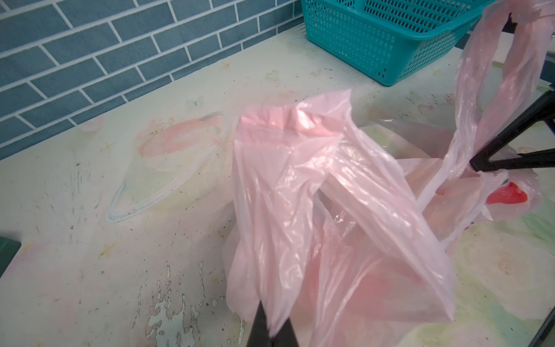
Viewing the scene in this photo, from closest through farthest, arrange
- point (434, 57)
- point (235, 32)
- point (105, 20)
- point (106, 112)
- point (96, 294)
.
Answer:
point (96, 294), point (105, 20), point (434, 57), point (106, 112), point (235, 32)

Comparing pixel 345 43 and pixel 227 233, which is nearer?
pixel 227 233

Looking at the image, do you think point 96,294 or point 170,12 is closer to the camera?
point 96,294

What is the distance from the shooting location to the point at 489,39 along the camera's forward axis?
171mm

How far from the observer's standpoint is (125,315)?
0.25 meters

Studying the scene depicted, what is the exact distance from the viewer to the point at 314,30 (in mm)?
493

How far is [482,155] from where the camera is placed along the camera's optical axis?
20.3 centimetres

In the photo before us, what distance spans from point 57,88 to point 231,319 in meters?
0.55

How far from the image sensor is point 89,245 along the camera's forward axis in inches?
11.66

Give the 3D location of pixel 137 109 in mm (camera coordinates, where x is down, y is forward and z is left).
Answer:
(-173, 451, 307)

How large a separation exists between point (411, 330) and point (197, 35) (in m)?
0.67

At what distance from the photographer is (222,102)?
43.8 centimetres

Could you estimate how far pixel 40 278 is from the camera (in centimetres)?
27.9

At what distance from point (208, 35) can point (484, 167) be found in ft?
1.96

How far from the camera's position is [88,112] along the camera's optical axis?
0.46 m

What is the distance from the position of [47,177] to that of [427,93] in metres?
0.77

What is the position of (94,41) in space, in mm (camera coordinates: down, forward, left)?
(-280, 393, 354)
